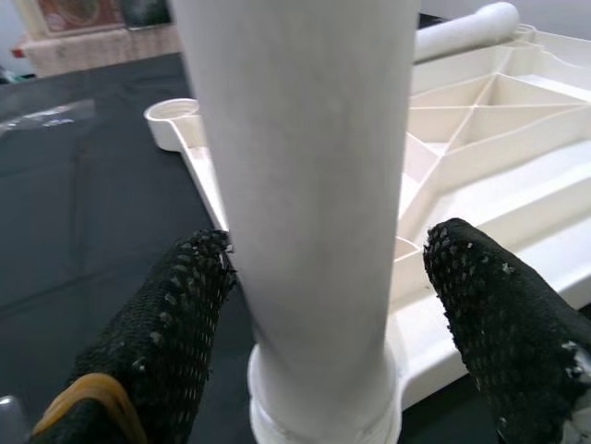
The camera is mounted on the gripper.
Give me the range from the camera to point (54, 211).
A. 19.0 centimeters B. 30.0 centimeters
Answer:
B.
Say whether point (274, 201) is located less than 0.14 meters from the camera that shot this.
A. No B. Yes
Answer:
B.
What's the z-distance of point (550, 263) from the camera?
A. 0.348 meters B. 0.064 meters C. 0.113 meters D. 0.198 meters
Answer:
D.
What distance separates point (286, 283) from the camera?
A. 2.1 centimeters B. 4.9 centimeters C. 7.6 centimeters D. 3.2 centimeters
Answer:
C.
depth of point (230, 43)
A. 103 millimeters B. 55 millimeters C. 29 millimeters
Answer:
B.
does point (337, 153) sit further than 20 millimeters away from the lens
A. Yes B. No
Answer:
A.
